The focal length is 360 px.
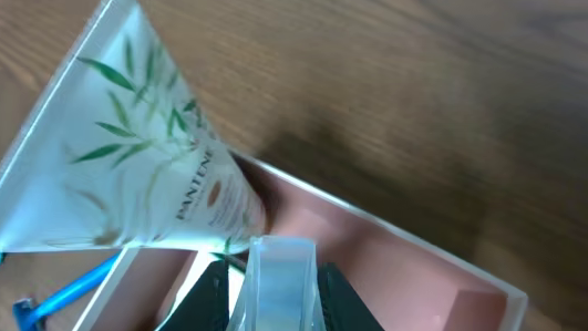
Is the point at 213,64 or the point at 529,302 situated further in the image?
the point at 213,64

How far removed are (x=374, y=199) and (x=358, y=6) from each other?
0.606 ft

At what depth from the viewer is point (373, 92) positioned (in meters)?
0.310

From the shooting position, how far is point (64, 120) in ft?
0.301

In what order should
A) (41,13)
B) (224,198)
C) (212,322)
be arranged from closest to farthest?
(212,322)
(224,198)
(41,13)

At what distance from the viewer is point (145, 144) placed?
118 mm

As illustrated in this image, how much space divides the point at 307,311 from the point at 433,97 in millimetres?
268

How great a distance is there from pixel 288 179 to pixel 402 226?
11.8 centimetres

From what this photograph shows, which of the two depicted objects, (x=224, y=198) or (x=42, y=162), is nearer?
(x=42, y=162)

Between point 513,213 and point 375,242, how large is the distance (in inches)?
4.06

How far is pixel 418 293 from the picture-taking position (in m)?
0.259

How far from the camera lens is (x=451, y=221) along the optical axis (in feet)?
0.896

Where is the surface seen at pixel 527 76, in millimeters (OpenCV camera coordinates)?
(191, -73, 301)

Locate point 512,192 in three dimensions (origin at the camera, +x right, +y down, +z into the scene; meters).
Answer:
(0.162, 0.020, 0.275)

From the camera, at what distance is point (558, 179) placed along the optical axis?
0.901ft

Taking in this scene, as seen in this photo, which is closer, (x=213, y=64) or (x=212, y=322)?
(x=212, y=322)

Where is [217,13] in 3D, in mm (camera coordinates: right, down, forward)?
(-77, -152, 352)

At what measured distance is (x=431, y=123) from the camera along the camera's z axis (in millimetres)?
297

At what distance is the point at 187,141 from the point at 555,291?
265mm

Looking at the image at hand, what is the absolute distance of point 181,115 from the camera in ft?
0.427

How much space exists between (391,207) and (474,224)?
6.0 centimetres

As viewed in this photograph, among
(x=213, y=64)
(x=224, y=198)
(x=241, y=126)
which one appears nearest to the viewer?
(x=224, y=198)

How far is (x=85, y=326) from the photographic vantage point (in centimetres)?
19.0
